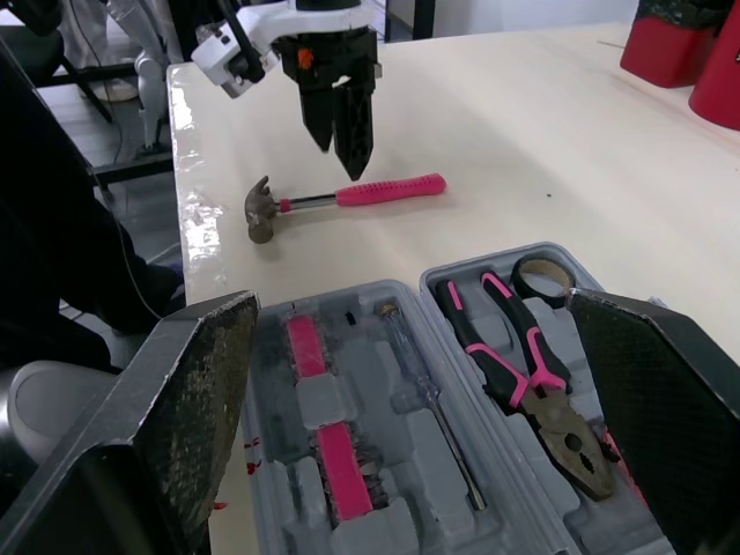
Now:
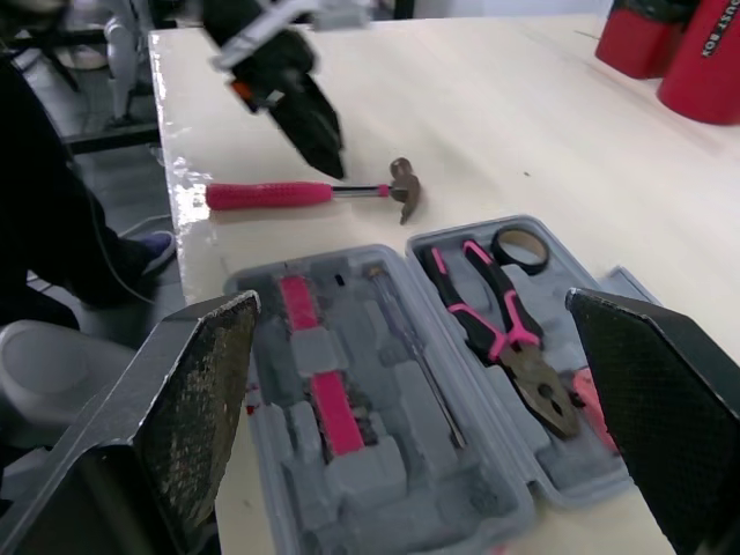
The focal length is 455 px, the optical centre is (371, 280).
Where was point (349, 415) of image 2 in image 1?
[357, 473]
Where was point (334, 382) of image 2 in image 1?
[342, 435]
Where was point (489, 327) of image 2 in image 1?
[510, 370]
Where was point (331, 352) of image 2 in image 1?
[339, 400]
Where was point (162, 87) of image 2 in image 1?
[178, 121]
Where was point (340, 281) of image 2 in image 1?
[351, 320]
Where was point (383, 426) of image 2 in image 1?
[394, 484]
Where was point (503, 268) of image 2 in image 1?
[525, 302]
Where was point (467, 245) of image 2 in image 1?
[486, 277]
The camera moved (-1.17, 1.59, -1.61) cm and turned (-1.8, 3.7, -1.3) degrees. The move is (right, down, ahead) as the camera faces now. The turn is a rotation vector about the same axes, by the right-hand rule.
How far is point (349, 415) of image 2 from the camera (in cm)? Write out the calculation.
Match in image 1: (357, 473)
Lens distortion: small
Corrected for the turn = (357, 473) rotated by (1.8, -3.7, 1.3) degrees = (324, 456)
Parallax in y = 456 - 415 = 41 px
Pixels from centre = 456 - 280 = 176 px
Depth = (focal length × move down - pixels from centre × move ahead) / parallax = (455 × 1.59 - 176 × (-1.61)) / 41 = (723.45 - (-283.36)) / 41 = 1006.81 / 41 = 24.6 cm
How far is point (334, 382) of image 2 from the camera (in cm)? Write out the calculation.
Match in image 1: (342, 435)
Lens distortion: small
Corrected for the turn = (342, 435) rotated by (1.8, -3.7, 1.3) degrees = (309, 419)
Parallax in y = 419 - 382 = 37 px
Pixels from centre = 419 - 280 = 139 px
Depth = (focal length × move down - pixels from centre × move ahead) / parallax = (455 × 1.59 - 139 × (-1.61)) / 37 = (723.45 - (-223.79)) / 37 = 947.24 / 37 = 25.6 cm
